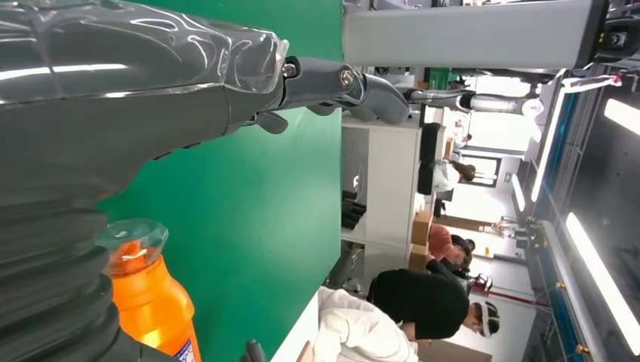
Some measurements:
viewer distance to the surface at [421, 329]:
2.1 m
